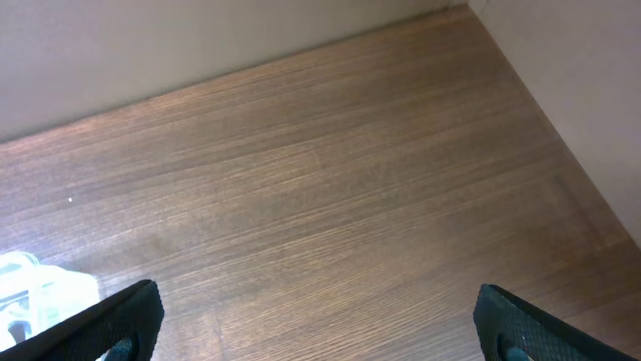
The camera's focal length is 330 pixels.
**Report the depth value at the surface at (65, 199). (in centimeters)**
38.4 centimeters

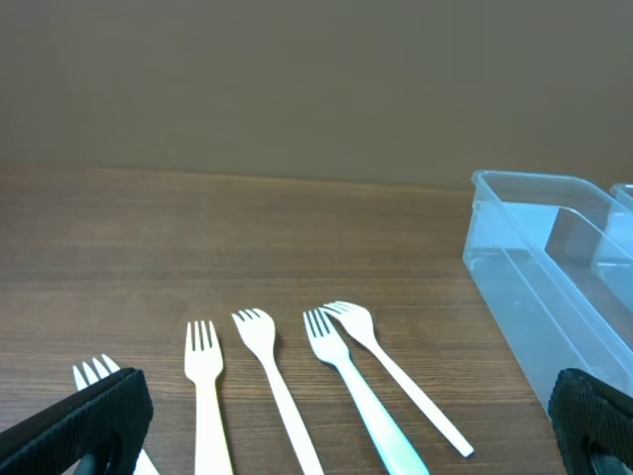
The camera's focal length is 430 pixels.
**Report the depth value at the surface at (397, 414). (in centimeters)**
28.8 centimeters

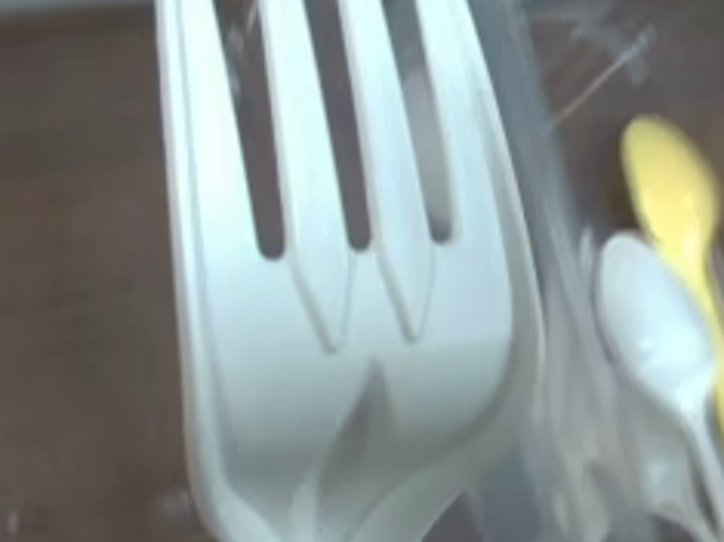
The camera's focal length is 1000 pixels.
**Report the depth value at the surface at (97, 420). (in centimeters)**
27.9 centimeters

